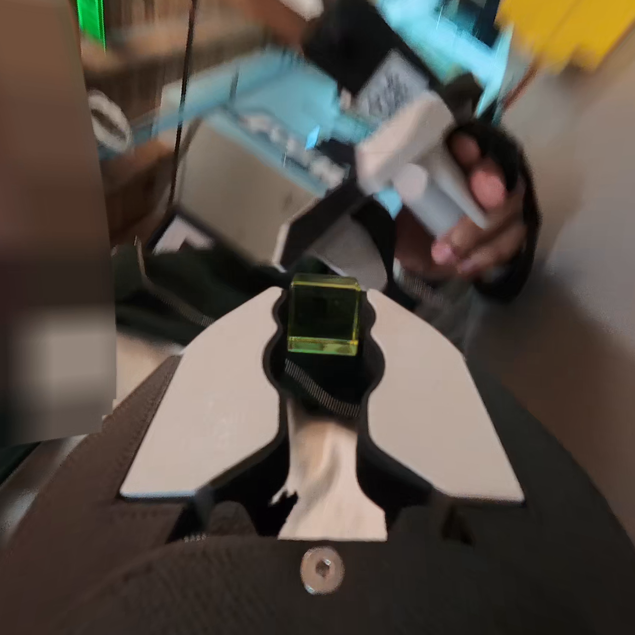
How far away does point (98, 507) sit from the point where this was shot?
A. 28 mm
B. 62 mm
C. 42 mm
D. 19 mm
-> B. 62 mm
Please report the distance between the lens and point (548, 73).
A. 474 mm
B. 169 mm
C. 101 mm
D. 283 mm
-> A. 474 mm
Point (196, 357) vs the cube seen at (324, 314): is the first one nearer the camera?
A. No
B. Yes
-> B. Yes
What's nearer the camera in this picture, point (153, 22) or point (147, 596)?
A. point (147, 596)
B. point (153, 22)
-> A. point (147, 596)
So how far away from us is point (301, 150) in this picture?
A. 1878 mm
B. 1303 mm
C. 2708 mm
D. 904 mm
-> D. 904 mm
